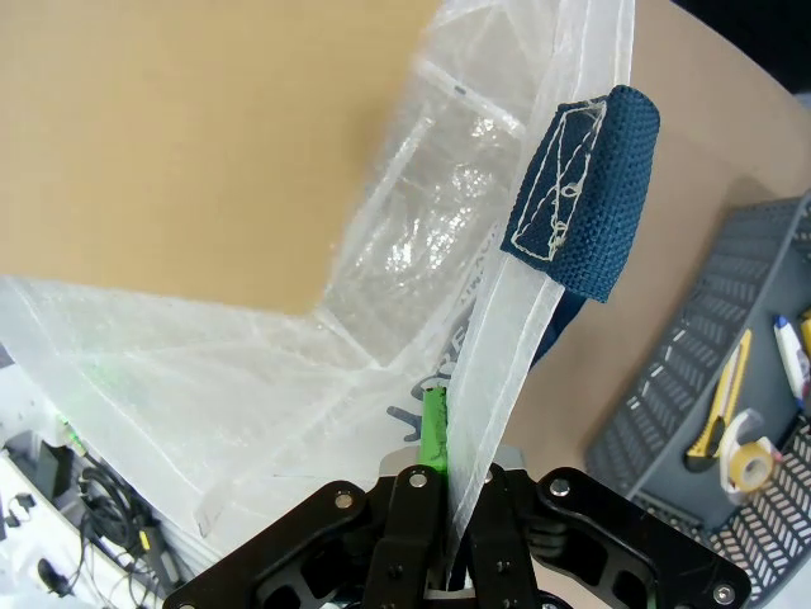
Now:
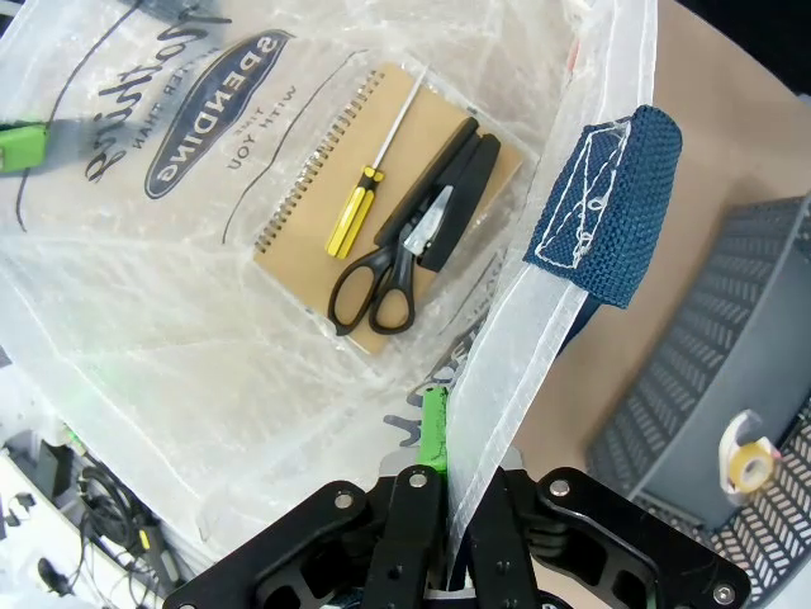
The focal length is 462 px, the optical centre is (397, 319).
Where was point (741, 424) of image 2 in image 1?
[742, 423]
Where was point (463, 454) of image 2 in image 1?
[461, 454]
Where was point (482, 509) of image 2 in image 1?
[480, 508]
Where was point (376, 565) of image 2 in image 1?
on the gripper
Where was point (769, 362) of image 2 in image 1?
[768, 362]
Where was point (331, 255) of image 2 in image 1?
moved
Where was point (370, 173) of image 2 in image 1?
moved
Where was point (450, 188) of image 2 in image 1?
moved
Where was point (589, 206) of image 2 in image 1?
moved
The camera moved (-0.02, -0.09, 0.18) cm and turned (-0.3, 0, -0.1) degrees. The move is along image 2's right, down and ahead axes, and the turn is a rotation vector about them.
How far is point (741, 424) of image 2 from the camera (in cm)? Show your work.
Match in image 1: (742, 423)
Lens distortion: too large to triangulate
Depth: about 31.8 cm
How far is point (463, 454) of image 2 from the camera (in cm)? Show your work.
Match in image 1: (461, 454)
Lens distortion: small
With the camera's turn undone = (461, 454) rotated by (0.3, 0, 0.1) degrees = (461, 451)
Disparity in y = 451 - 454 = -3 px, too small to triangulate
Depth: about 10.8 cm
